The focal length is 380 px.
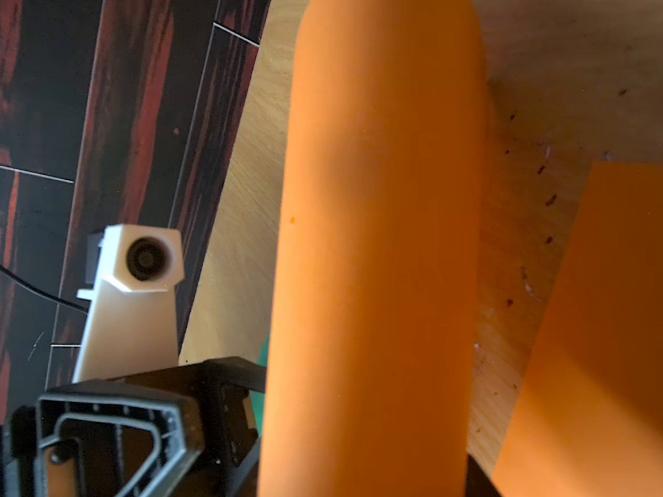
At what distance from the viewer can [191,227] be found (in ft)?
1.955

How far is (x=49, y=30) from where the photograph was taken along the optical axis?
1.448ft

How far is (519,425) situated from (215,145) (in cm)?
52.8

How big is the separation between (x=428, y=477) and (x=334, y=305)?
32 millimetres

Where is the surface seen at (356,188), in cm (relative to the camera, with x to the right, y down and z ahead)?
(0.5, -1.0, 7.1)

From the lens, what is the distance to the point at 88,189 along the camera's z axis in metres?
0.517

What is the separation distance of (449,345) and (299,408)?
2.9 centimetres

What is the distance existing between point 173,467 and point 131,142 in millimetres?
489

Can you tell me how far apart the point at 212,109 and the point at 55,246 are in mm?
268

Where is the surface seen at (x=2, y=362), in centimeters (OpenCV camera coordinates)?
(-46.0, 15.0, 55.8)

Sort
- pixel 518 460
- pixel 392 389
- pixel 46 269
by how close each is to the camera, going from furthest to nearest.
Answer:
pixel 46 269 > pixel 518 460 > pixel 392 389

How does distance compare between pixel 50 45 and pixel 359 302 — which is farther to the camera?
pixel 50 45

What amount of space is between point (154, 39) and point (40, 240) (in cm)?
28.1

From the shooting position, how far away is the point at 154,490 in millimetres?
122

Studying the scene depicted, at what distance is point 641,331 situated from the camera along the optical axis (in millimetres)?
103

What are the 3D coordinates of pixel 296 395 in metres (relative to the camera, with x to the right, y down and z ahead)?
(-0.006, 0.025, 0.069)

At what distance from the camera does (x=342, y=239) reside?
2.78 inches

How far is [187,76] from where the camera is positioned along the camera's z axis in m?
0.513

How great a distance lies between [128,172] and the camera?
1.736 ft

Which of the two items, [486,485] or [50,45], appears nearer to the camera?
[486,485]

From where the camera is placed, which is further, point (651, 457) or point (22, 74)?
point (22, 74)

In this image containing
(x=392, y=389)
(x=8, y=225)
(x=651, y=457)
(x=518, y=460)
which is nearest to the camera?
(x=392, y=389)

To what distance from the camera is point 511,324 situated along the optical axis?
0.446ft
